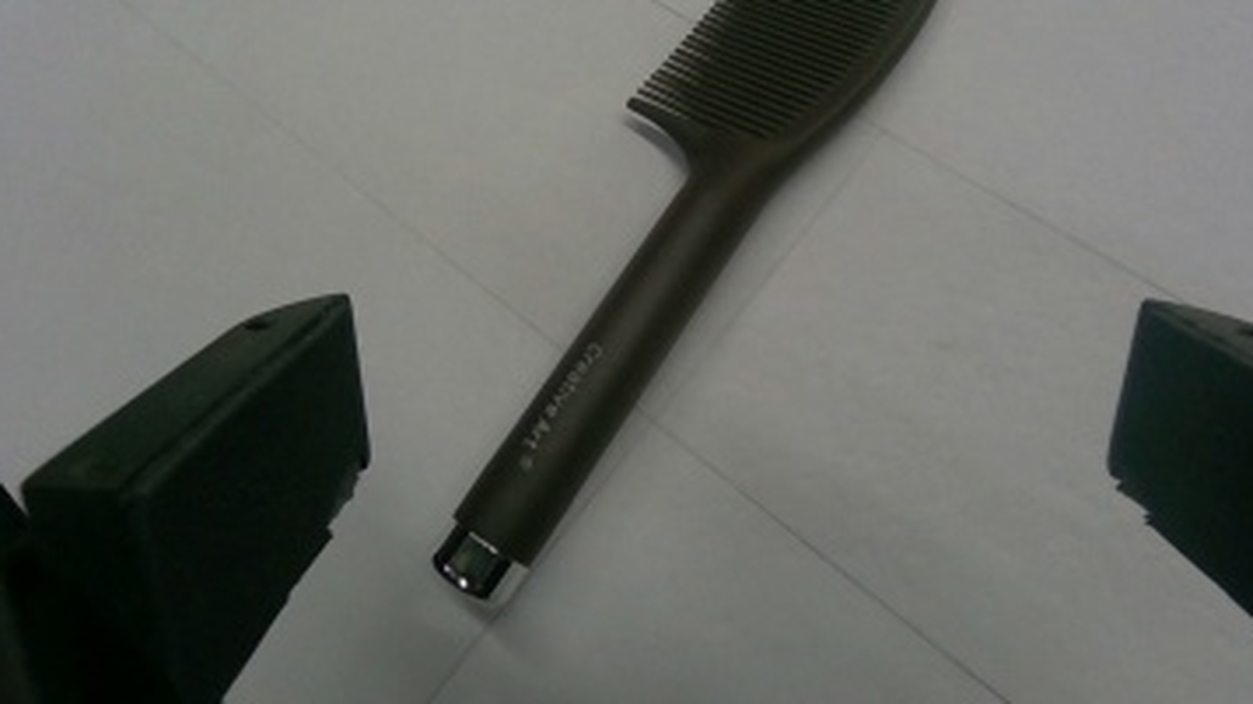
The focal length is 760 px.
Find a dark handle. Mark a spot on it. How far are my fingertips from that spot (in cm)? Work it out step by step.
Where the fingertips would meet: at (723, 341), depth ≈ 11.2 cm
Dark handle: at (523, 492), depth ≈ 14.9 cm
Forward = object depth − fingertip depth = 14.9 − 11.2 = 3.7 cm
Right of the fingertips ≈ -3.6 cm
Down from the fingertips ≈ 3.2 cm
Total distance = √(forward² + right² + down²) = √(3.7² + (-3.6)² + 3.2²) = 6.1 cm
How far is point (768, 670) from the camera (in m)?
0.152
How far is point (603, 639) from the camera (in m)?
0.157
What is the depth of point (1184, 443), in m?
0.082
